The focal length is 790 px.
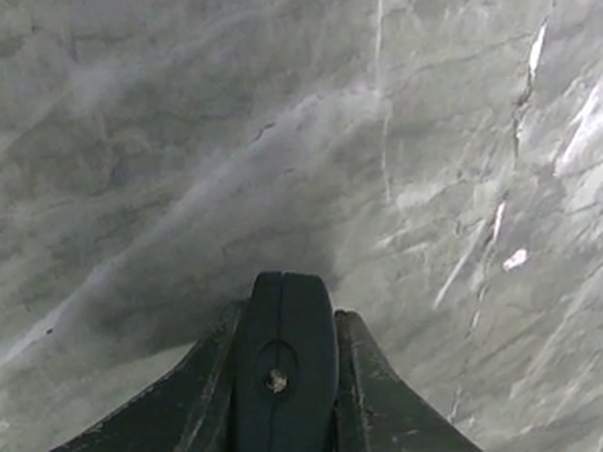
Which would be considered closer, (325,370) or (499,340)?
(325,370)

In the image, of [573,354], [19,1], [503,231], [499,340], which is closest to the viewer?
[19,1]

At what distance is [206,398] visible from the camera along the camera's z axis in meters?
0.098

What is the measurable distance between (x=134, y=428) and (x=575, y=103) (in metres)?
0.114

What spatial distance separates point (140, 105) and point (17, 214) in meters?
0.024

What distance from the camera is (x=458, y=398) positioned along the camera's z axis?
21.2 centimetres

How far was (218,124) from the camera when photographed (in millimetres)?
123

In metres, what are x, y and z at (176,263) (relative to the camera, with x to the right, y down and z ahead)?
(-0.021, 0.006, 0.136)

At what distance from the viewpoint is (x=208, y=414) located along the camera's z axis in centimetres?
9.3

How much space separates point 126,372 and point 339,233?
0.155 ft

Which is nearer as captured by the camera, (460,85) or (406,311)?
(460,85)

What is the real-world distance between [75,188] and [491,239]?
94 millimetres

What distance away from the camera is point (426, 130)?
0.145 meters

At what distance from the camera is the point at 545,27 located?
14.3 centimetres

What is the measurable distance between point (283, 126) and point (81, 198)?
0.111 feet

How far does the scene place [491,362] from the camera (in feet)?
0.679

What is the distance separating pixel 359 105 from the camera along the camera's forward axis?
134 mm

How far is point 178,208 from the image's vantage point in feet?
0.425

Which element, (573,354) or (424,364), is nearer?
(424,364)

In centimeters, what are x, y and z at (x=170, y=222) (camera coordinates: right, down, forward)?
(-2.1, 0.0, 13.0)

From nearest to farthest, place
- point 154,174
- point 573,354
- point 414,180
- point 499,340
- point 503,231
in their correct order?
point 154,174 → point 414,180 → point 503,231 → point 499,340 → point 573,354

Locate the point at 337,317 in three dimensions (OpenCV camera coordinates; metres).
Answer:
(0.006, 0.016, 0.138)

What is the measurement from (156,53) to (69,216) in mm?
29
